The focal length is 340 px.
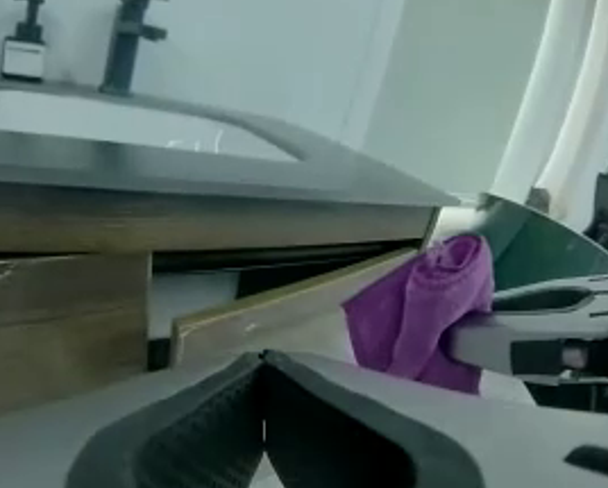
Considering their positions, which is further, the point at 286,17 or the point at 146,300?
the point at 286,17

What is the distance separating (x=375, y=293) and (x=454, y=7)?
150.0 centimetres

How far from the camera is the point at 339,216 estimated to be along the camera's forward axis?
15.59 inches

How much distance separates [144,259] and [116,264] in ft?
0.079

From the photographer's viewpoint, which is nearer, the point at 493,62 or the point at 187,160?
the point at 187,160

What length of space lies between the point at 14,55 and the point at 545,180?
402.9 cm

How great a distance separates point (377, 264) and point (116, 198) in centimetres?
35.2

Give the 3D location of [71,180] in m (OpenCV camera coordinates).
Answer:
(-0.158, -0.039, 0.198)

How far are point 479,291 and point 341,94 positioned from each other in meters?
0.807

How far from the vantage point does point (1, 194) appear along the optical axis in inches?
6.95

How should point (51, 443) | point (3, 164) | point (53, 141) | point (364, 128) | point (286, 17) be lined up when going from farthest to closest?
point (364, 128), point (286, 17), point (53, 141), point (3, 164), point (51, 443)

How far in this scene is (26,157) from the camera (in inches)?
7.32

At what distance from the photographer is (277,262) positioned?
0.384 meters

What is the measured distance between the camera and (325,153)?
539 mm

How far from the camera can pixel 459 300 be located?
0.197 metres

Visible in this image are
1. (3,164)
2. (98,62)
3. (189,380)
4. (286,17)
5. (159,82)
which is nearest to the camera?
(189,380)

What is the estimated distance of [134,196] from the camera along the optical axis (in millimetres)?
239

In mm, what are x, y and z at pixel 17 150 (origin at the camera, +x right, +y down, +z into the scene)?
(-208, -61, 191)

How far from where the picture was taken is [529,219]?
1412 mm

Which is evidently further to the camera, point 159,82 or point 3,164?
point 159,82

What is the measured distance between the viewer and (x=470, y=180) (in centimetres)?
197.5

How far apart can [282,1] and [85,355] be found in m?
0.767

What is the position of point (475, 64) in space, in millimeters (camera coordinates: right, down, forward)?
(853, -824, 1455)
